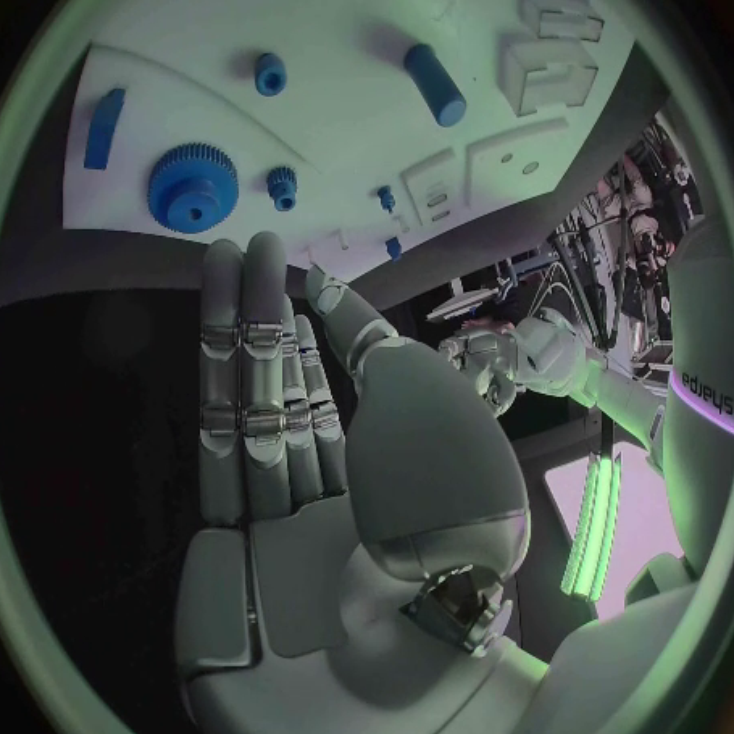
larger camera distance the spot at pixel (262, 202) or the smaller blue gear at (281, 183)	spot at pixel (262, 202)
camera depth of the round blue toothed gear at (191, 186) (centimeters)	8.1
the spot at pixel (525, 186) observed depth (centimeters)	20.4
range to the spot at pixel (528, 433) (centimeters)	234.4
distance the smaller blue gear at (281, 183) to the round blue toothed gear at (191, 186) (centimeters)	5.8
